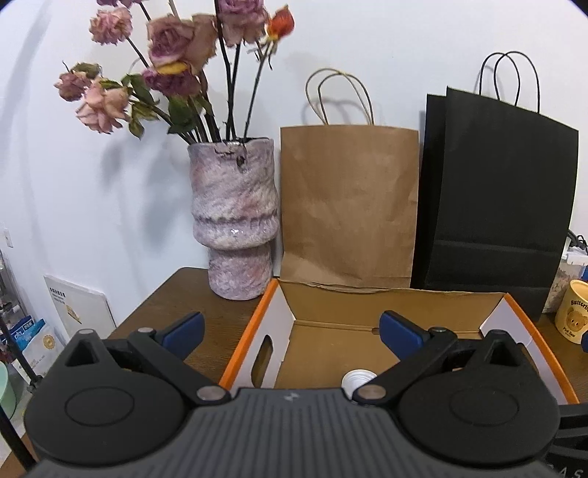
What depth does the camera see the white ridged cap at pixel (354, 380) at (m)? Roughly 0.254 m.
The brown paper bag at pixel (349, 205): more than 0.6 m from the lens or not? no
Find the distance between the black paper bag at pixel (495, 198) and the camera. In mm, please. About 287 mm.
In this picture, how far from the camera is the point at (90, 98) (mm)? It's 222 mm away.
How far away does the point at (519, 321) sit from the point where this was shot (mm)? That's 248 mm.
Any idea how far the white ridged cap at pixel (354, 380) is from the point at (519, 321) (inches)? Roughly 8.9 in.
